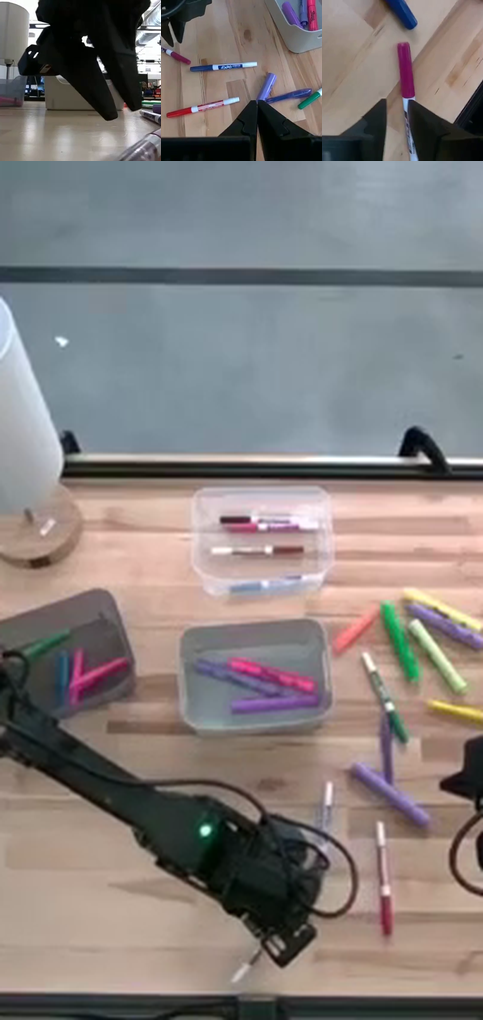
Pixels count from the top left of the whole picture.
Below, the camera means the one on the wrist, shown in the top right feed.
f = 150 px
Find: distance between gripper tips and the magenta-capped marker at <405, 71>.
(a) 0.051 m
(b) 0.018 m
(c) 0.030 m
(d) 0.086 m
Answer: c
